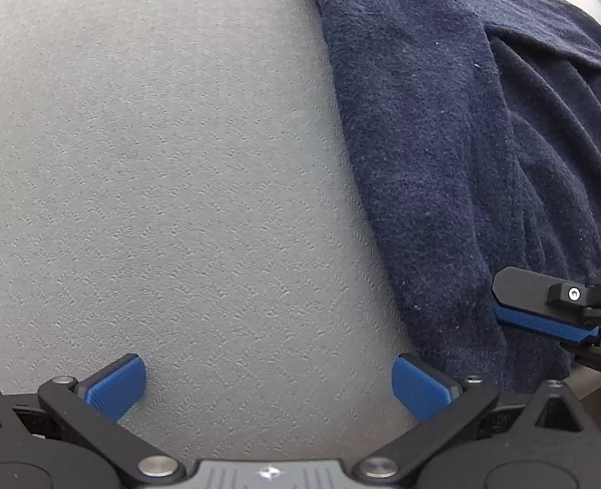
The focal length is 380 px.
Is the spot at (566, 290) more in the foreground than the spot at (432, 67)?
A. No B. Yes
B
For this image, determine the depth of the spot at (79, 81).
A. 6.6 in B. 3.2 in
A
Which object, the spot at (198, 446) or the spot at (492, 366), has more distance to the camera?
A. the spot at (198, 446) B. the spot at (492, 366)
B
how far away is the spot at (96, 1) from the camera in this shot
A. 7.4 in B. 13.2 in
A
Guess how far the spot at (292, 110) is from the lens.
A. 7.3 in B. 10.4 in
A
